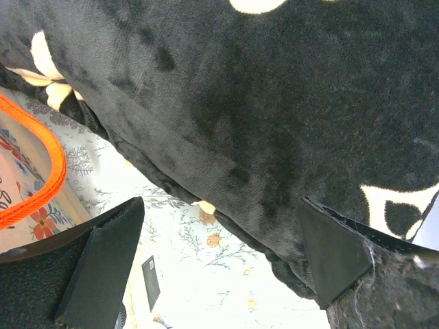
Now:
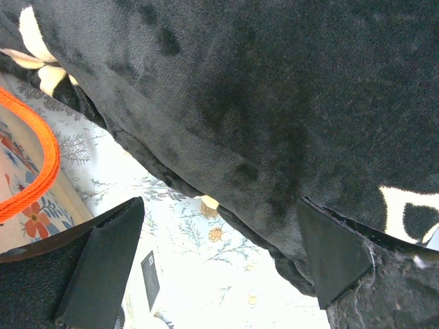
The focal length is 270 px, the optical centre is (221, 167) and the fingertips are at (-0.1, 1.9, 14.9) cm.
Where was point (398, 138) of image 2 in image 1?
[374, 140]
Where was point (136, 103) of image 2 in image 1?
[136, 115]
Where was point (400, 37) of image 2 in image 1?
[369, 51]
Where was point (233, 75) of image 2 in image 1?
[222, 87]
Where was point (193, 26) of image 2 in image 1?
[185, 45]
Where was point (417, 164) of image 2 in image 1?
[393, 163]
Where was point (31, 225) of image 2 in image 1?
[39, 229]
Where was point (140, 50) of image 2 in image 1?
[140, 67]
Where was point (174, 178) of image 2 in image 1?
[173, 185]
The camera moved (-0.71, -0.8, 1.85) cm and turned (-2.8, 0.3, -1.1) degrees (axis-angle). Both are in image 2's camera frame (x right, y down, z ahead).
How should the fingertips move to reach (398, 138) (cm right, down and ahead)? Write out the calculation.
Same point in image 1: (374, 140)
Lens distortion: small
Corrected for the turn = (374, 140) rotated by (2.8, -0.3, 1.1) degrees = (374, 130)
Disparity in x = 374 - 398 = -24 px
Pixels from centre = 374 - 221 = 153 px
Depth = (focal length * move right - pixels from centre * move ahead) / disparity = (270 * (-0.71) - 153 * 1.85) / (-24) = (-191.7 - 283.05) / (-24) = -474.75 / (-24) = 19.8 cm
Right of the camera = (x - centre x) * depth / focal length = (398 - 221) * 19.8 / 270 = 13.0 cm
Down from the camera = (y - centre y) * depth / focal length = (138 - 167) * 19.8 / 270 = -2.1 cm
Offset = (right, down, depth) - fingertips = (13.0, -2.1, 19.8) - (-0.1, 1.9, 14.9) = (13.1, -4.0, 4.9) cm
Between the fingers? no
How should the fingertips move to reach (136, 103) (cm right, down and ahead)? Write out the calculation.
Same point in image 1: (136, 115)
Lens distortion: small
Corrected for the turn = (136, 115) rotated by (2.8, -0.3, 1.1) degrees = (135, 99)
Disparity in y = 99 - 103 = -4 px, too small to triangulate
Depth by eye: about 22.9 cm
Right of the camera = (x - centre x) * depth / focal length = (136 - 221) * 22.9 / 270 = -7.2 cm
Down from the camera = (y - centre y) * depth / focal length = (103 - 167) * 22.9 / 270 = -5.4 cm
Offset = (right, down, depth) - fingertips = (-7.2, -5.4, 22.9) - (-0.1, 1.9, 14.9) = (-7.1, -7.3, 8.0) cm
Between the fingers? no
